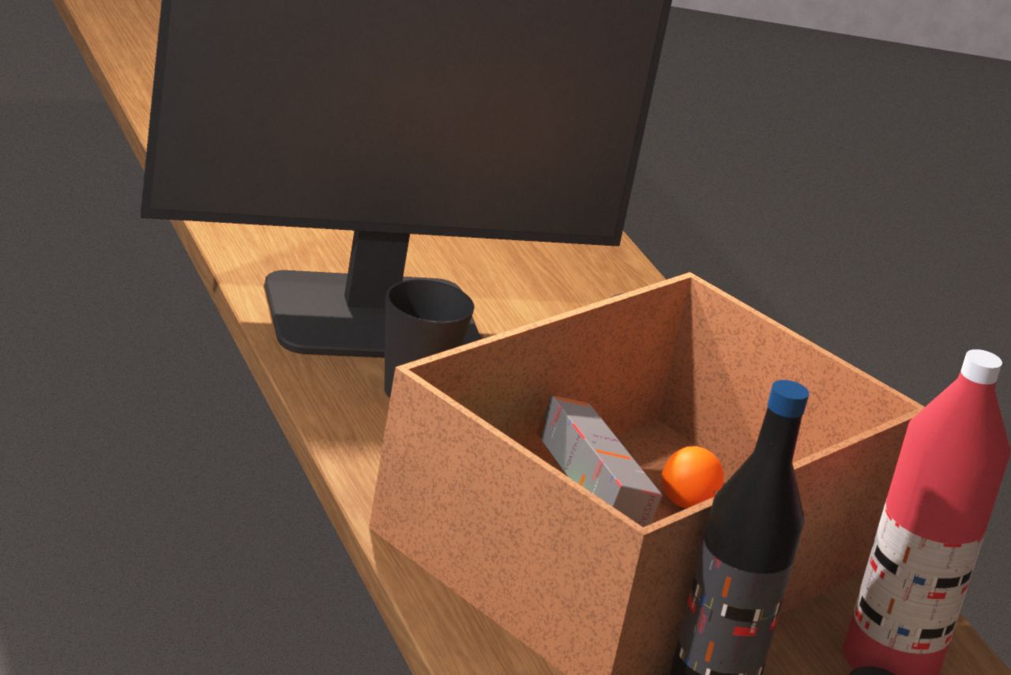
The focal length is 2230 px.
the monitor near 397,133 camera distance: 229 cm.
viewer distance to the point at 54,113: 437 cm.
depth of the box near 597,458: 199 cm.
